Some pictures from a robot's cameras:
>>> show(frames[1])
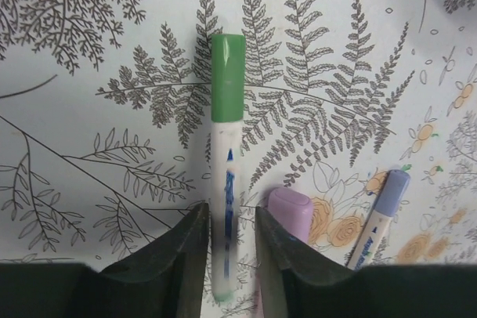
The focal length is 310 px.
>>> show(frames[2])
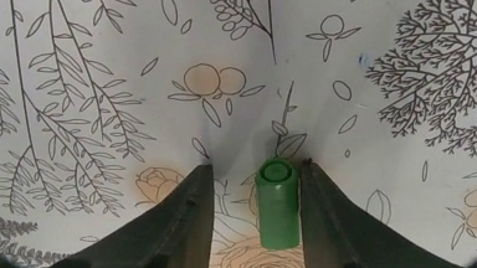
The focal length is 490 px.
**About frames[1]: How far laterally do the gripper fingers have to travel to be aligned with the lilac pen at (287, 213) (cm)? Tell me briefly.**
It's 2.8 cm right.

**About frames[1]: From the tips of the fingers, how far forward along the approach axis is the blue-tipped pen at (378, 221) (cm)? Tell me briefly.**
I'd say 2.9 cm.

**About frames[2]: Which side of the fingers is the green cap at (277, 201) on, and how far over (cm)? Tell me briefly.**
0.6 cm right, more or less.

